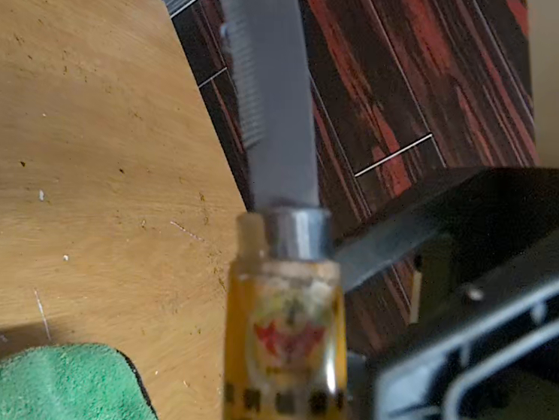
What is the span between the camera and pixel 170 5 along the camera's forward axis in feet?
2.474

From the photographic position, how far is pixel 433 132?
657mm

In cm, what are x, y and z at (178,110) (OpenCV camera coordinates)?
(-12.4, -11.3, 62.8)

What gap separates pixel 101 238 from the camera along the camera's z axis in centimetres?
39.6

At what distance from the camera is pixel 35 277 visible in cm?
32.2

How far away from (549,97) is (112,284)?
33.0 centimetres

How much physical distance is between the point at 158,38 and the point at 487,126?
1.404 ft

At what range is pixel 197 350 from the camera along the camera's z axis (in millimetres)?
449

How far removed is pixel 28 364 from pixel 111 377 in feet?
0.167

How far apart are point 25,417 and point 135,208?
0.257m

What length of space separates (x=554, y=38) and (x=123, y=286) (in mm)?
342

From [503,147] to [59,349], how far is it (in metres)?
0.557

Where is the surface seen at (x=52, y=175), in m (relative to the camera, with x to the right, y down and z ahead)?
(-0.170, -0.023, 0.378)

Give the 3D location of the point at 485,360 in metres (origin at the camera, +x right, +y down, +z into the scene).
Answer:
(0.033, 0.023, 0.081)

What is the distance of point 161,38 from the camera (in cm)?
67.5

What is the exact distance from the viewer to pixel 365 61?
68.8 cm

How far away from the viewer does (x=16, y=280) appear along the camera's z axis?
12.19 inches

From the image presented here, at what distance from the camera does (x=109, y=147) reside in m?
0.461
